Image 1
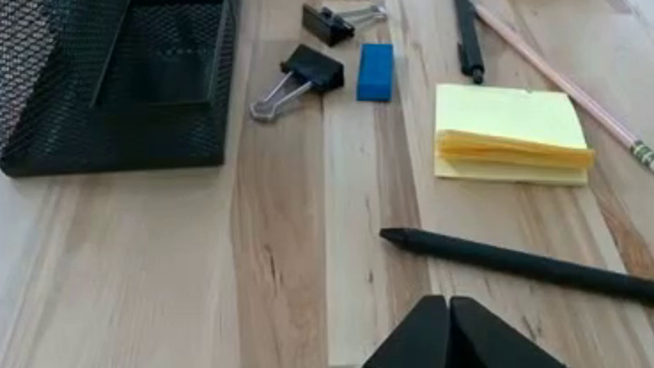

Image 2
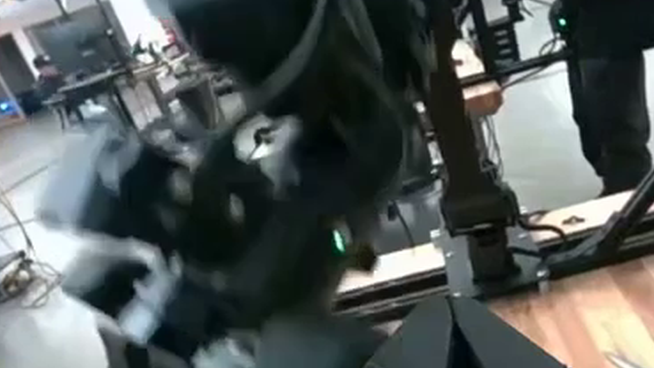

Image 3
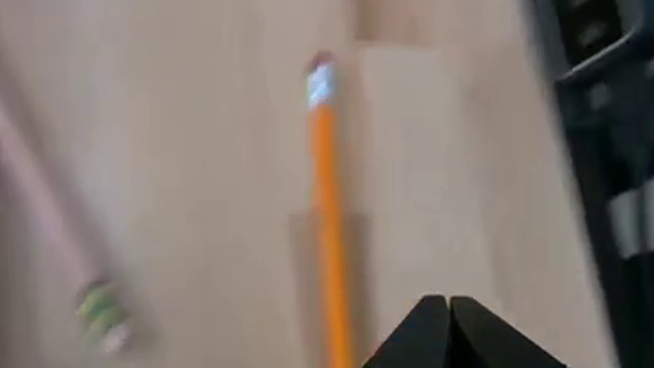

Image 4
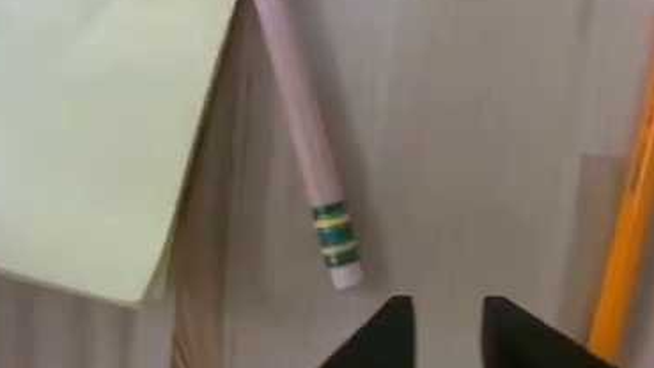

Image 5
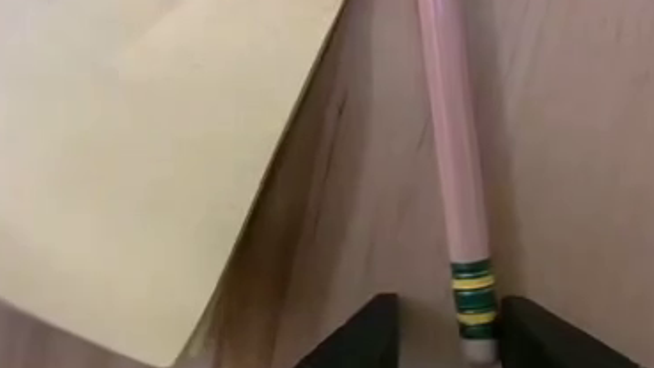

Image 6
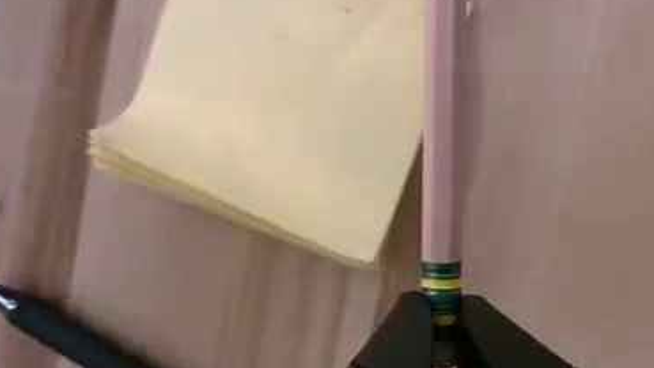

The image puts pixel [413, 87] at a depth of 15 centimeters.
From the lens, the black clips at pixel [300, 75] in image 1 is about 34 centimeters away.
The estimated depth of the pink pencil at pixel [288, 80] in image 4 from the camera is 13 centimeters.
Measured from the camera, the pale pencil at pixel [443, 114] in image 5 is 10 centimeters away.
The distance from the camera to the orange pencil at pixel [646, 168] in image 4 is 13 centimeters.
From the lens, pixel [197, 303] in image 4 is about 14 centimeters away.
